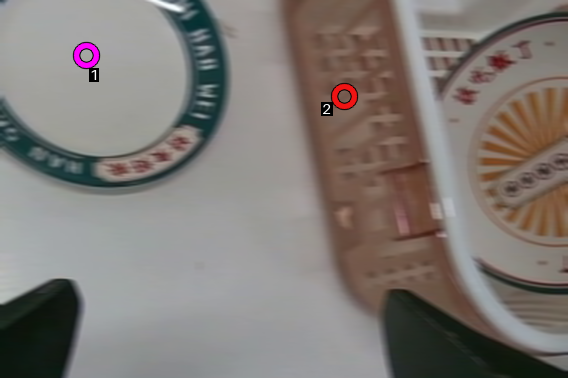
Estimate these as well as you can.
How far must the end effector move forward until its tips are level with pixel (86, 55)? Around 286 millimetres to go.
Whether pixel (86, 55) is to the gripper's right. No
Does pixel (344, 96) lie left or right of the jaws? It's right for pixel (344, 96).
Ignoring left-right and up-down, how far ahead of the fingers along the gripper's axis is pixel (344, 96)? Around 268 millimetres to go.
